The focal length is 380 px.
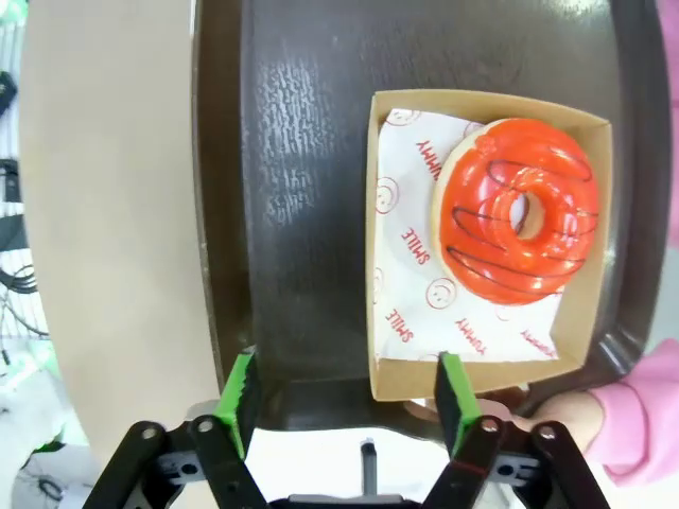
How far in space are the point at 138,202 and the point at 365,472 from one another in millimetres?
346

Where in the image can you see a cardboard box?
(388, 350)

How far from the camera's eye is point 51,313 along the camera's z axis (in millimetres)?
395

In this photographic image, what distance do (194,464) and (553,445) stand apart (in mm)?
111

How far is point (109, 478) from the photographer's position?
82mm

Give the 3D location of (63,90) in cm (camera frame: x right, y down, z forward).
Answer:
(-32.3, -20.2, 33.0)

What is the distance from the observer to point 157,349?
418mm

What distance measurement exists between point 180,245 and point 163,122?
134 millimetres

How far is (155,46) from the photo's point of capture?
0.332m

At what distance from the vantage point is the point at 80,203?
0.367 m

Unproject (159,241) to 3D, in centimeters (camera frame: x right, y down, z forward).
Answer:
(-19.7, -2.5, 38.7)

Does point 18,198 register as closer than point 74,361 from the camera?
No

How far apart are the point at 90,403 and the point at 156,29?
1.592 feet

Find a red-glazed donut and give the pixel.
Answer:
(518, 211)

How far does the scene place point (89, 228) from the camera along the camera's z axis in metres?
0.375

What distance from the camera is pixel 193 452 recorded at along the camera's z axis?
100 millimetres

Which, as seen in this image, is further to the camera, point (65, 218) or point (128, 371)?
point (128, 371)

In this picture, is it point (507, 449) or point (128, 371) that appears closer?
point (507, 449)

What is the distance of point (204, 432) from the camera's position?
0.104 m
